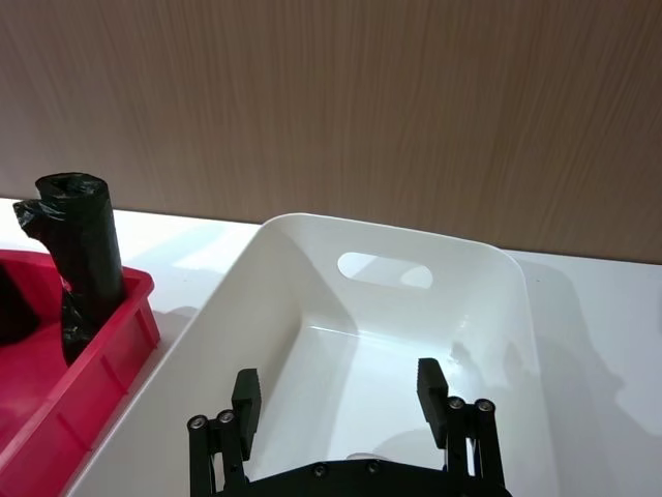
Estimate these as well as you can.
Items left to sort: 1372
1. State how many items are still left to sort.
There are 1372 items left to sort.
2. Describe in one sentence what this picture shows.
A black two-fingered gripper is held over an empty white plastic bin on a white surface, with a red bin holding a black plastic roll to the left and a wood-grain panel behind.
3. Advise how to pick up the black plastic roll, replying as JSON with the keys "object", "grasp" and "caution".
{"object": "black plastic roll", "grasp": "close the fingers around the sides of its upright upper part and lift straight up", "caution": "grip gently and avoid snagging the loose plastic on the bin's rim"}
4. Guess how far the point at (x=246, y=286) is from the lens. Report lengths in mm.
About 301 mm.
